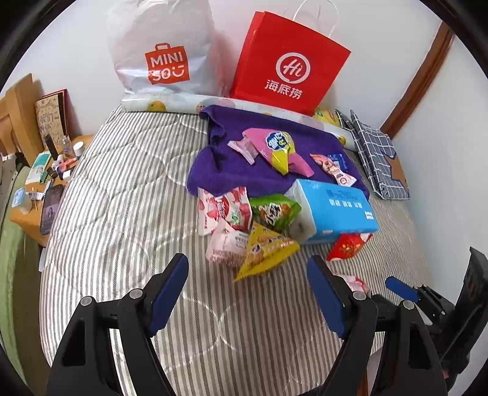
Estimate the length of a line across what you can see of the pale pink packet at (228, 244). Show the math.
True size ≈ 4.4 cm
Edge pixels: (222, 264), (234, 229)
Apparent size = √((234 - 222)² + (264 - 229)²) = 37 px
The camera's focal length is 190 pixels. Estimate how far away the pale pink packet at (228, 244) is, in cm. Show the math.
Distance = focal length · true size / apparent size = 190 · 4.4 / 37 = 22.6 cm
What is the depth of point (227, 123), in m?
0.368
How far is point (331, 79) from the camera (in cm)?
35.9
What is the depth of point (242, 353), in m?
0.162
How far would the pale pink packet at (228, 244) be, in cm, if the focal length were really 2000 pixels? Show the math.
Distance = focal length · true size / apparent size = 2000 · 4.4 / 37 = 237.8 cm
